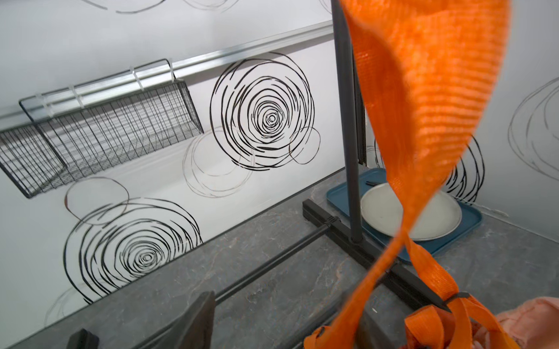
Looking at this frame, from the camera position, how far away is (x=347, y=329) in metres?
0.077

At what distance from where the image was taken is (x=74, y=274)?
53.6 centimetres

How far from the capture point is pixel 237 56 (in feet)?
1.736

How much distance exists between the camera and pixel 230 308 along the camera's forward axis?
1.436ft

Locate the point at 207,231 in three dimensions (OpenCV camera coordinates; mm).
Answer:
(-218, 162, 663)

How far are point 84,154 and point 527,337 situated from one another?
73.7cm

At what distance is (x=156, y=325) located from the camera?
443mm

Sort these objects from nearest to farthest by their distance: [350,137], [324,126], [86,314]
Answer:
1. [350,137]
2. [86,314]
3. [324,126]

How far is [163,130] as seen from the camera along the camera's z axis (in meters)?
0.520

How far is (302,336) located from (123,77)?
0.559 metres

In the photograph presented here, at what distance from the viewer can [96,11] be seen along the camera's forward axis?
0.411 metres

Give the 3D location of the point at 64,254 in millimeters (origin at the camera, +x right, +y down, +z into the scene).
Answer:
(-515, 179, 516)

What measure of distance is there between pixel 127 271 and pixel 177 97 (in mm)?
457

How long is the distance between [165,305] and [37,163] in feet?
1.237

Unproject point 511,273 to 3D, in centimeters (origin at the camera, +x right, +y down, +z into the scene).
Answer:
(39.2, 15.6, 37.5)

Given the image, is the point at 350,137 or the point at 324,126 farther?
the point at 324,126

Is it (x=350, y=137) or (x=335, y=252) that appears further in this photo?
(x=335, y=252)

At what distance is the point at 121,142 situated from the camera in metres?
0.488

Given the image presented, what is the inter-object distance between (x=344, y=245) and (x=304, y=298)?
0.453 feet

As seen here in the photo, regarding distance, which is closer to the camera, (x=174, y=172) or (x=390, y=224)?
(x=390, y=224)

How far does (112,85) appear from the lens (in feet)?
1.404

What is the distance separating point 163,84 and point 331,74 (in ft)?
1.571

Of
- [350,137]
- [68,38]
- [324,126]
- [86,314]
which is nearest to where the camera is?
[350,137]
